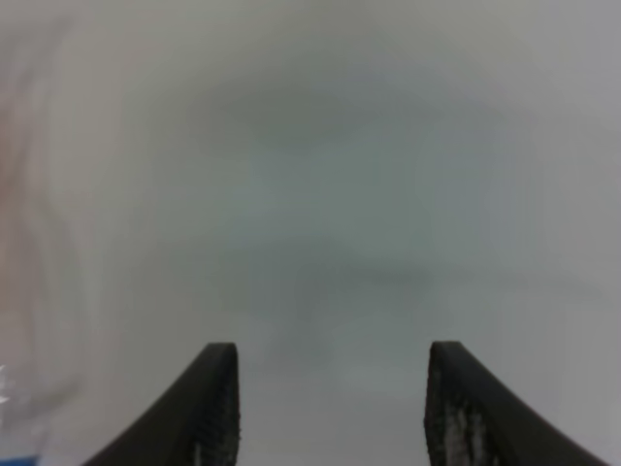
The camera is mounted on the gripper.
Need depth of the point at x=47, y=173 from the camera. In meters, please.
The camera is separated from the point at x=47, y=173 by 0.308 metres.
Give me the range from the camera to the point at x=583, y=178. In meters, please.
The distance from the camera to the point at x=583, y=178 is 0.253 metres.
Give the depth of the point at x=28, y=357 relative to the camera. In meters, please.
The depth of the point at x=28, y=357 is 0.285 metres.
